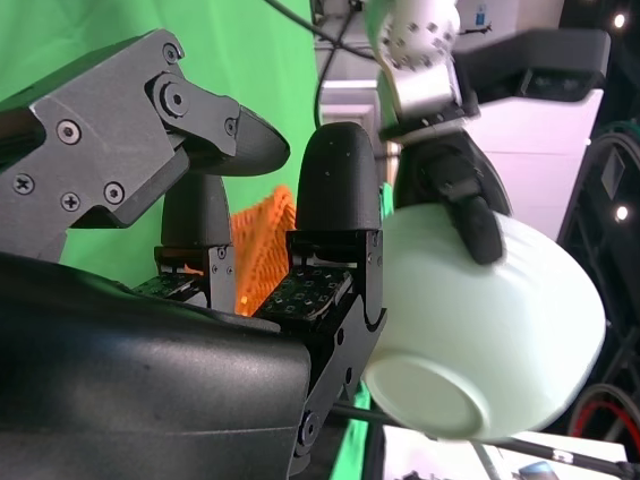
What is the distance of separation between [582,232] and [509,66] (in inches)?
241.65

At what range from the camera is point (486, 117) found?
7.940 ft

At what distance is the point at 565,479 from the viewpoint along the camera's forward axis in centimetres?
178.3

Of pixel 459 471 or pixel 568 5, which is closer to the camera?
pixel 459 471

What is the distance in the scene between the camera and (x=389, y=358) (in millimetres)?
308

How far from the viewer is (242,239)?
13.67 inches

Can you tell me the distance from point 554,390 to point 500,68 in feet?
0.75

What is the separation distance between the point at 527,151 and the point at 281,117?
88.53 inches

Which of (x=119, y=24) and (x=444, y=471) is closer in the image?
(x=119, y=24)

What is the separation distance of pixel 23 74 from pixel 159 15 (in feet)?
0.50

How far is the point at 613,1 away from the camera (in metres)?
4.83

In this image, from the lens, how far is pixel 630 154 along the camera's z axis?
4.28 metres

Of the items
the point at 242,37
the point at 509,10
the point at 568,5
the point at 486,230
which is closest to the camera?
the point at 486,230

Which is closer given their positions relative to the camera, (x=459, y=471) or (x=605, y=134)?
(x=459, y=471)

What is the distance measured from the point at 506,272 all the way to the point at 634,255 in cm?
495.8

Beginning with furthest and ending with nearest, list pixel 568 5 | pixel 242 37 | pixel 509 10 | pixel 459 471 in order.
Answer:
1. pixel 568 5
2. pixel 509 10
3. pixel 459 471
4. pixel 242 37

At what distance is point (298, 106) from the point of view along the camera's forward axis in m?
0.73

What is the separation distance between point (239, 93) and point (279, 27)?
0.629 ft

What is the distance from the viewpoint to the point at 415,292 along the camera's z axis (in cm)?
30.1

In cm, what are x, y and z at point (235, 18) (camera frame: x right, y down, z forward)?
(-9.4, -24.5, 48.5)

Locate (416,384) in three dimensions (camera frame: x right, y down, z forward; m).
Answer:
(0.068, 0.102, 0.310)

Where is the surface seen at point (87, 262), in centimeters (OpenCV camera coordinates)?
(-14.9, 1.4, 27.9)

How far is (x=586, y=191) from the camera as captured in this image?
5389mm
